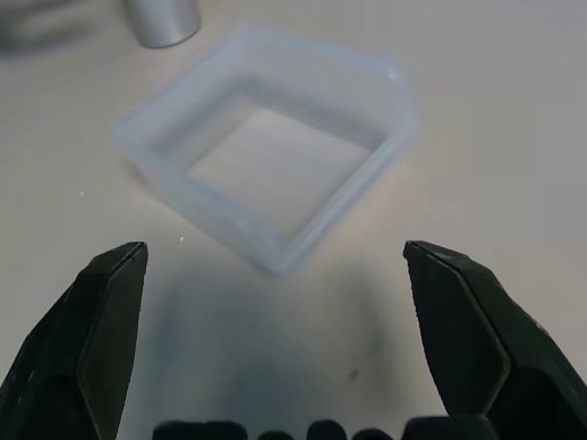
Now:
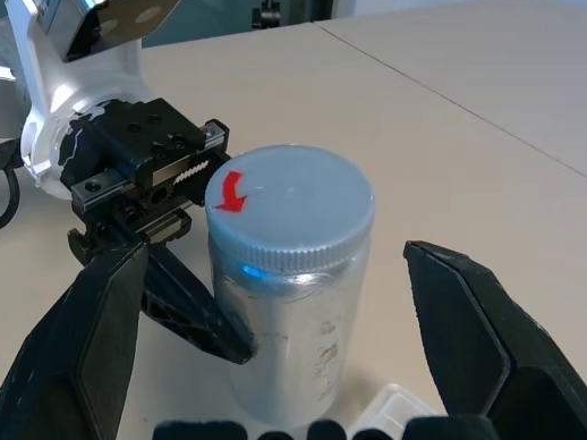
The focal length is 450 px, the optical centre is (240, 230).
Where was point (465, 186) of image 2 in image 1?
out of view
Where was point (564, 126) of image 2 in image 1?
out of view
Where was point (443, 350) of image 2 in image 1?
on the gripper
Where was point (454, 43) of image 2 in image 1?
out of view
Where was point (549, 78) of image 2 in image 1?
out of view
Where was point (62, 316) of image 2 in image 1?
on the gripper
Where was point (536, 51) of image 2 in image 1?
out of view
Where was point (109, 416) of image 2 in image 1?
on the gripper
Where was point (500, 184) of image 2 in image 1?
out of view
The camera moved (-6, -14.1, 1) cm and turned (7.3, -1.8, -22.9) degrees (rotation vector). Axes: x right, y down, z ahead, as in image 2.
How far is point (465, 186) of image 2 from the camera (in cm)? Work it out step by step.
Same point in image 1: out of view, so can't triangulate
Estimated depth ≈ 45.5 cm
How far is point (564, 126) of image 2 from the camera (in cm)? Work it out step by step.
Same point in image 1: out of view, so can't triangulate
Estimated depth ≈ 54.9 cm
